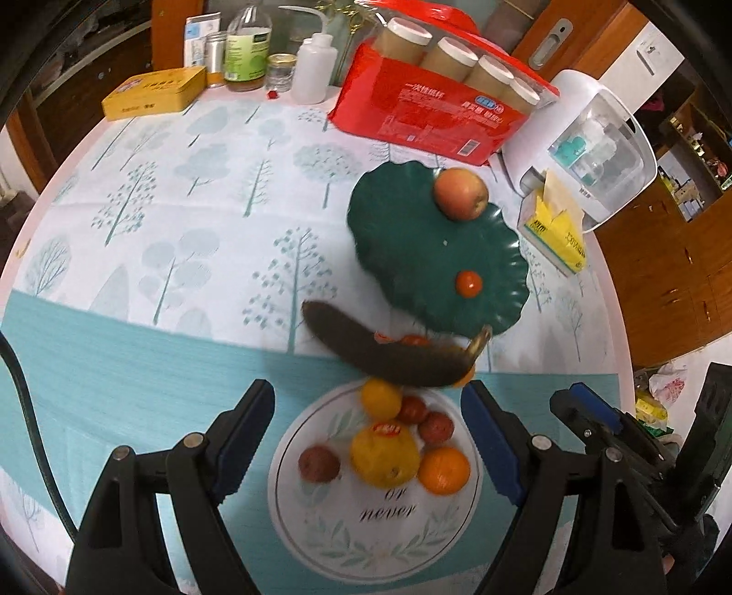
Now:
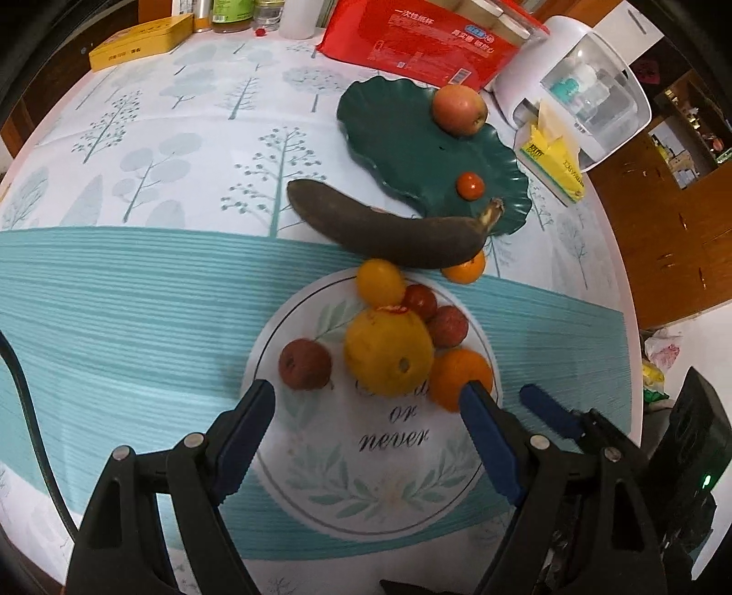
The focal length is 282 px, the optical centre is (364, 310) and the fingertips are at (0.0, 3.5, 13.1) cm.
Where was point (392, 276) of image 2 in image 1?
[390, 394]
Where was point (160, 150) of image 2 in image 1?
[181, 247]
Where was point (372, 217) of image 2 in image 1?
[374, 346]
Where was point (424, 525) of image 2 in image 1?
[410, 573]
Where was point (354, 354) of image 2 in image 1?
[357, 463]
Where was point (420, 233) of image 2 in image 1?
[415, 362]
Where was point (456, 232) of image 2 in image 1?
[446, 362]
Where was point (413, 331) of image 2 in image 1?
[403, 449]
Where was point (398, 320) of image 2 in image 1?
[391, 441]
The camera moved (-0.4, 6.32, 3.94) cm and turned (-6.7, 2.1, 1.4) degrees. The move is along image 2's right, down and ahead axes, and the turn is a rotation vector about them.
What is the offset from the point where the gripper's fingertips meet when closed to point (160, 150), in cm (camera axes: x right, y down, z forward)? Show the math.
In image 1: (181, 247)
Lens distortion: too large to triangulate
Depth: about 17.6 cm
Right of the camera: about -18.7 cm
Down from the camera: about -14.6 cm
Offset = (right, down, depth) - fingertips = (-18.7, -14.6, 17.6) - (0.0, 3.5, 13.1) = (-18.7, -18.1, 4.5) cm
Between the fingers? no
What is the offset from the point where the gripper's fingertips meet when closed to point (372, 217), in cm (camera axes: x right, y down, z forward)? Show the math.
In image 1: (374, 346)
Lens distortion: small
Without the rotation = (374, 346) rotated by (6.7, -2.1, -1.4) degrees = (364, 313)
Parallax in y = 313 - 217 = 96 px
Pixels from centre = 313 - 310 = 3 px
Depth = (focal length * move down - pixels from centre * move ahead) / parallax = (282 * 6.32 - 3 * 3.94) / 96 = (1782.24 - 11.82) / 96 = 1770.42 / 96 = 18.4 cm
Right of the camera: about 0.5 cm
Down from the camera: about -6.3 cm
Offset = (right, down, depth) - fingertips = (0.5, -6.3, 18.4) - (0.0, 3.5, 13.1) = (0.5, -9.8, 5.3) cm
Between the fingers? no
